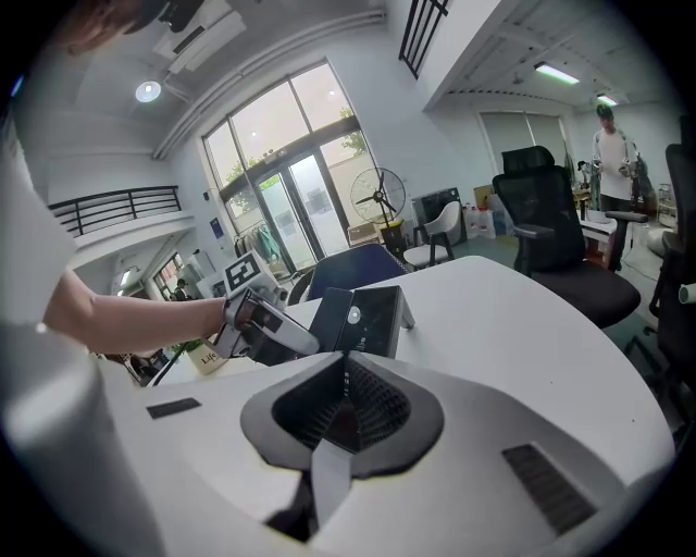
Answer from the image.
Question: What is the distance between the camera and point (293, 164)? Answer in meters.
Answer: 2.92 m

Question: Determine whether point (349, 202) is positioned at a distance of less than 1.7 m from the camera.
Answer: no

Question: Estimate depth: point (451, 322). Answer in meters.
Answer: 0.23 m

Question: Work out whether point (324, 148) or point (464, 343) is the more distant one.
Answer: point (324, 148)

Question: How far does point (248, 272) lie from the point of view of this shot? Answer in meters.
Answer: 0.22 m

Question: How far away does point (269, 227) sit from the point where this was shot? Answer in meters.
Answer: 3.38 m

